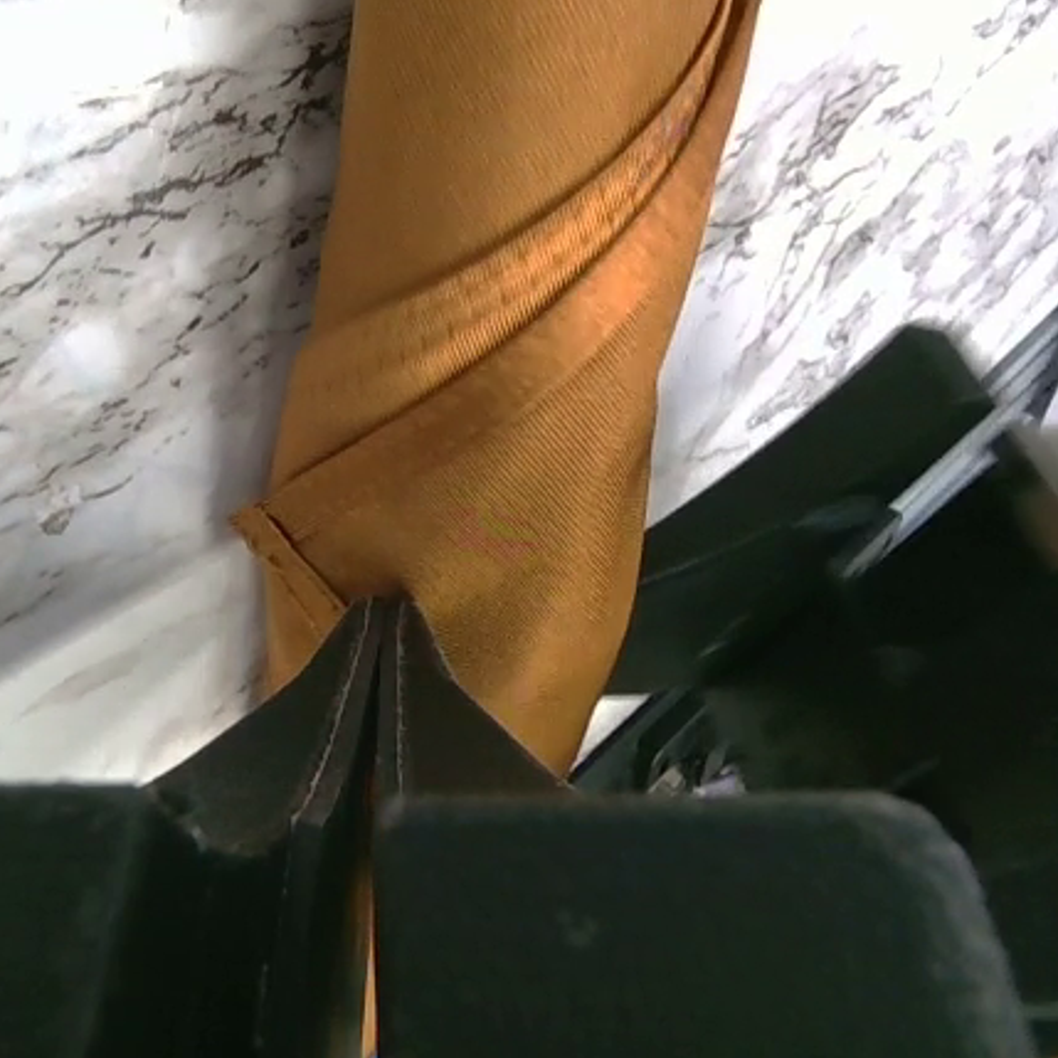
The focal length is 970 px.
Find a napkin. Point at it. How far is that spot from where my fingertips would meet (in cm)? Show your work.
Where the fingertips would meet: pixel (384, 622), depth ~ 14.9 cm
Napkin: pixel (519, 267), depth ~ 12.3 cm
Forward = object depth - fingertip depth = 12.3 - 14.9 = -2.6 cm
Right of the fingertips ~ 1.8 cm
Down from the fingertips ~ -4.8 cm
Total distance = sqrt(forward**2 + right**2 + down**2) = sqrt((-2.6)**2 + 1.8**2 + (-4.8)**2) = 5.7 cm
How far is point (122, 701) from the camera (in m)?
0.159
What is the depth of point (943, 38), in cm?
25.3
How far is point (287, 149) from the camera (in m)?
0.127
